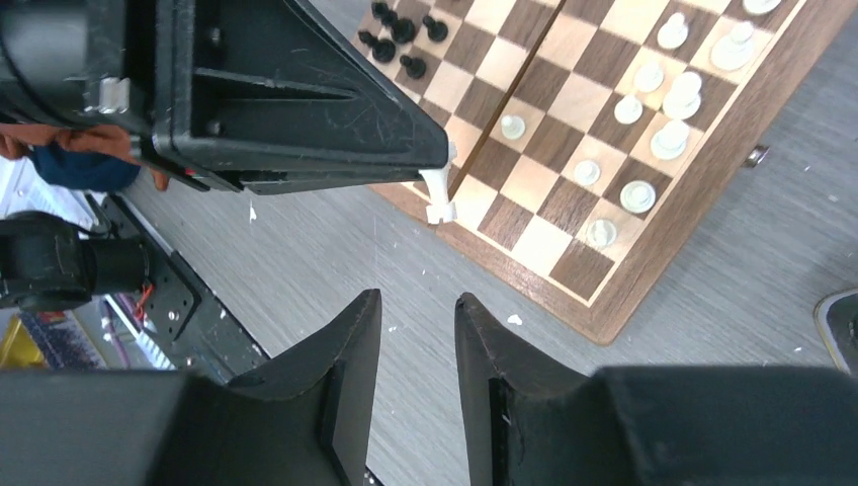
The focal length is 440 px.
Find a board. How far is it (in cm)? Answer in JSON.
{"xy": [528, 212], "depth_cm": 29.9}
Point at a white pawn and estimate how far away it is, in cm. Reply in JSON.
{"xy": [671, 35], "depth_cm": 26.0}
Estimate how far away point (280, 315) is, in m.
0.43
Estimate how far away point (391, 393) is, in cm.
37.7
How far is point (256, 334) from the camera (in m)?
0.44
